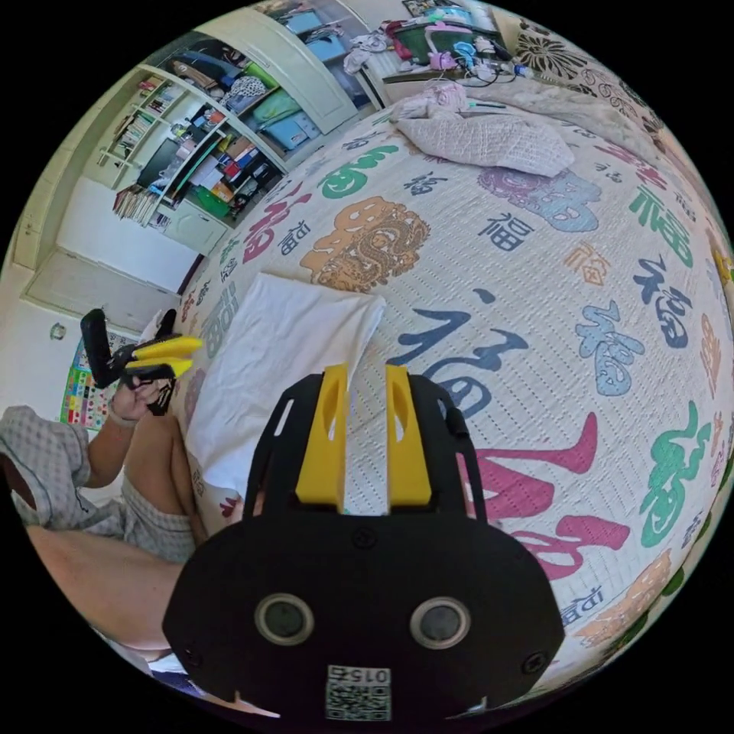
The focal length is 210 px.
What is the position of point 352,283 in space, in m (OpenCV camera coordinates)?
(-0.018, -0.098, 0.220)

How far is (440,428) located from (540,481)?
0.118 metres

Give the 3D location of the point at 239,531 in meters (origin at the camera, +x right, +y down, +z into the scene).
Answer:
(-0.035, 0.043, 0.043)

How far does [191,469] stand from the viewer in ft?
1.178

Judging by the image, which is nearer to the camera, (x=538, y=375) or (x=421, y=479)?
(x=421, y=479)

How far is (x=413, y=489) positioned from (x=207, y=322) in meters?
0.507

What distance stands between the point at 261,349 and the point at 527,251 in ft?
1.057

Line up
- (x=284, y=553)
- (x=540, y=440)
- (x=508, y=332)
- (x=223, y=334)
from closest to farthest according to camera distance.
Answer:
(x=284, y=553) → (x=540, y=440) → (x=508, y=332) → (x=223, y=334)

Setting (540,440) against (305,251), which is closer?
(540,440)

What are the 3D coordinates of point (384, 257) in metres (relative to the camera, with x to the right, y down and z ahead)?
(0.016, -0.125, 0.210)

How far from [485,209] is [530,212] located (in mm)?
49

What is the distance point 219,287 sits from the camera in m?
0.395

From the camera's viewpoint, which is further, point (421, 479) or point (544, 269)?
point (544, 269)

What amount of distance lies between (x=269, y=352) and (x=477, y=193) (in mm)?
320

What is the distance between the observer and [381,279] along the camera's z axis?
20.5 cm

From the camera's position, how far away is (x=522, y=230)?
5.89 inches

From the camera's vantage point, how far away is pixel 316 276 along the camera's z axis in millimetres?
250

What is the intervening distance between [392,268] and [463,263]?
0.070 meters

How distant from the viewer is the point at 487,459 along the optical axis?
0.135 m

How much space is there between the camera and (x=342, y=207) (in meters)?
0.263

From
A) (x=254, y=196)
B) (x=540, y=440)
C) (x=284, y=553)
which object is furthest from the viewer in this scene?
(x=254, y=196)

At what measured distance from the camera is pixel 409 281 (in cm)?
19.1

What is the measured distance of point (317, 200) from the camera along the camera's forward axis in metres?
0.291
